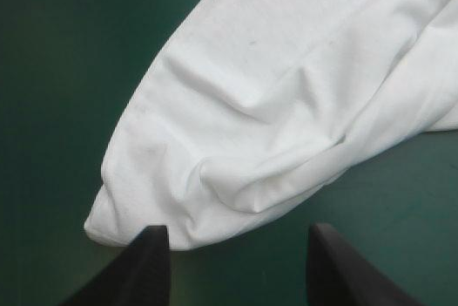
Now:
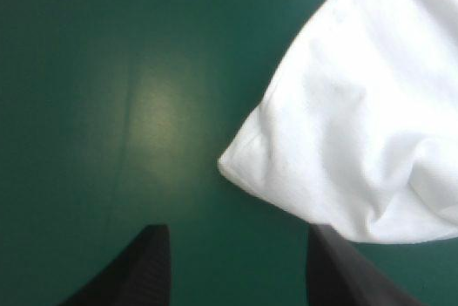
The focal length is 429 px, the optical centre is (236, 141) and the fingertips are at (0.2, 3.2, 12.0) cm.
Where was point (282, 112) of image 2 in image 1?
[116, 176]
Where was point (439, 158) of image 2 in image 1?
[214, 168]
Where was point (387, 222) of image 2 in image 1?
[205, 227]
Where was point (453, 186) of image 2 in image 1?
[227, 182]
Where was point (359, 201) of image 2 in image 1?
[181, 218]
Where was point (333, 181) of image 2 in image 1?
[165, 213]
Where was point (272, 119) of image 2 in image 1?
[110, 182]
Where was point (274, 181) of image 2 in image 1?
[123, 226]
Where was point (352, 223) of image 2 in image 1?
[184, 237]
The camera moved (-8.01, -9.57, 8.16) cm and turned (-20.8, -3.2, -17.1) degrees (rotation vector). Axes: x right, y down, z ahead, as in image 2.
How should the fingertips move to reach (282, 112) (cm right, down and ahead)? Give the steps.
Match in image 1: (116, 176)
Lens distortion: small
Corrected for the turn = (116, 176) rotated by (20.8, 3.2, 17.1) degrees = (155, -16)
Disparity in y = -16 − 112 = -128 px
Pixels from centre = -16 − 141 = -157 px
Depth = (focal length × move down − pixels from centre × move ahead) ÷ disparity = (429 × (-9.57) − (-157) × 8.16) ÷ (-128) = (-4105.53 − (-1281.12)) ÷ (-128) = -2824.41 ÷ (-128) = 22.1 cm
Right of the camera = (x − centre x) × depth ÷ focal length = (282 − 236) × 22.1 ÷ 429 = 2.4 cm
Down from the camera = (y − centre y) × depth ÷ focal length = (112 − 141) × 22.1 ÷ 429 = -1.5 cm
From the fingertips = (right, down, depth) − fingertips = (2.4, -1.5, 22.1) − (0.2, 3.2, 12.0) = (2.2, -4.7, 10.1) cm
Between the fingers? no
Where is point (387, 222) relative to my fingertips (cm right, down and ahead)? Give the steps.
Match in image 1: (205, 227)
Lens distortion: small
Corrected for the turn = (205, 227) rotated by (20.8, 3.2, 17.1) degrees = (228, 62)
Disparity in y = 62 − 222 = -160 px
Pixels from centre = 62 − 141 = -79 px
Depth = (focal length × move down − pixels from centre × move ahead) ÷ disparity = (429 × (-9.57) − (-79) × 8.16) ÷ (-160) = (-4105.53 − (-644.64)) ÷ (-160) = -3460.89 ÷ (-160) = 21.6 cm
Right of the camera = (x − centre x) × depth ÷ focal length = (387 − 236) × 21.6 ÷ 429 = 7.6 cm
Down from the camera = (y − centre y) × depth ÷ focal length = (222 − 141) × 21.6 ÷ 429 = 4.1 cm
From the fingertips = (right, down, depth) − fingertips = (7.6, 4.1, 21.6) − (0.2, 3.2, 12.0) = (7.4, 0.9, 9.6) cm
Between the fingers? no
